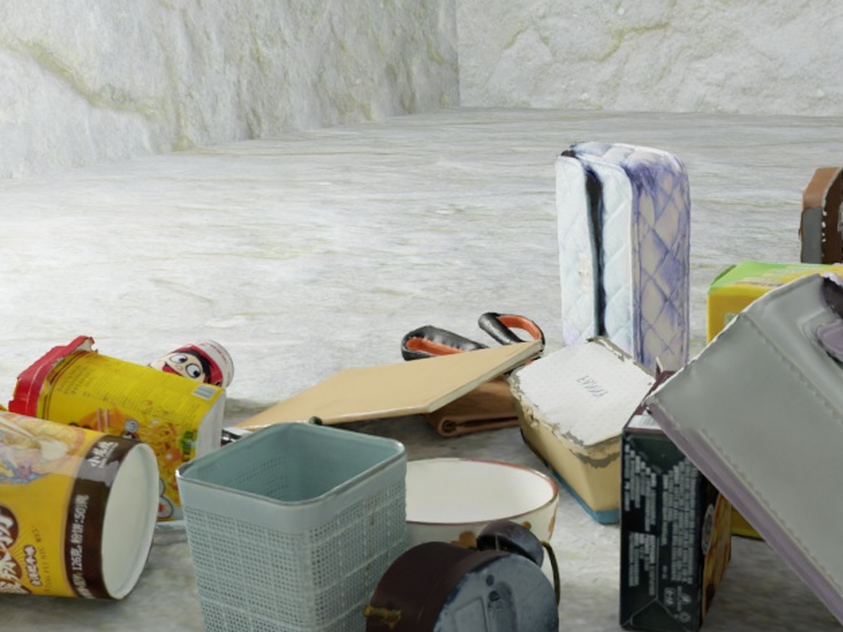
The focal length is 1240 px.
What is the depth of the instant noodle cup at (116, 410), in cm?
83.7
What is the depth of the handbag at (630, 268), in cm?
102.8
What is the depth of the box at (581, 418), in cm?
83.3
